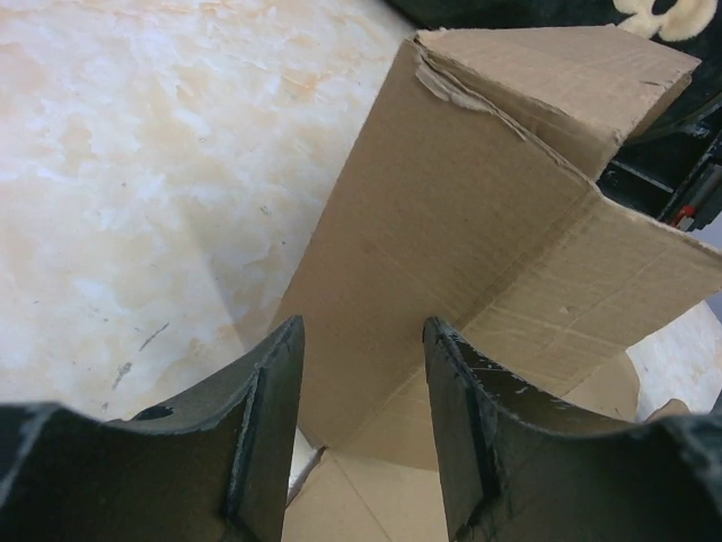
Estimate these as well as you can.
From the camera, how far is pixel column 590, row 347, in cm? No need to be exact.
16
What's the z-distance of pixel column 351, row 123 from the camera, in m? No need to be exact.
0.38
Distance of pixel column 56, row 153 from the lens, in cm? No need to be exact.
23
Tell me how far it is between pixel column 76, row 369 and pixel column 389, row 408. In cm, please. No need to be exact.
14
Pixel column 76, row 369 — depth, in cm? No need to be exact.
19
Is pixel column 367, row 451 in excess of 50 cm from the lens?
No
